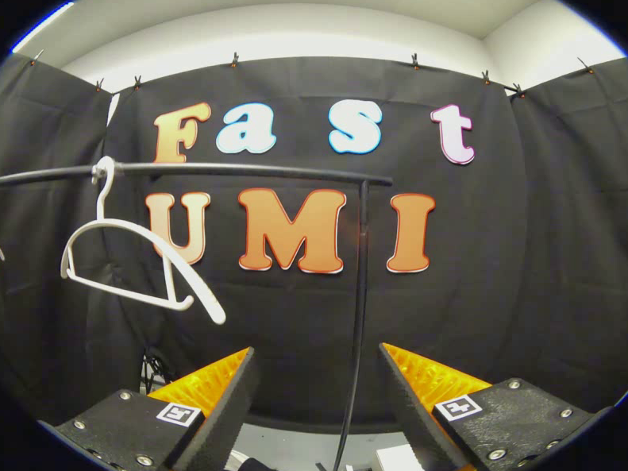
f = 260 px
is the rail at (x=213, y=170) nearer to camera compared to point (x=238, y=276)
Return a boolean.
True
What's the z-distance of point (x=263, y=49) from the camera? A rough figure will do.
About 87 centimetres.
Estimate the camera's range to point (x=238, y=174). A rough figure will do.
Looks like 35 centimetres.
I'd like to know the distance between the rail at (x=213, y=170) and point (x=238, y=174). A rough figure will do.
I get 4 centimetres.
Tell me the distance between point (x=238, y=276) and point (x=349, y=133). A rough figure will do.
Best guess: 75 centimetres.
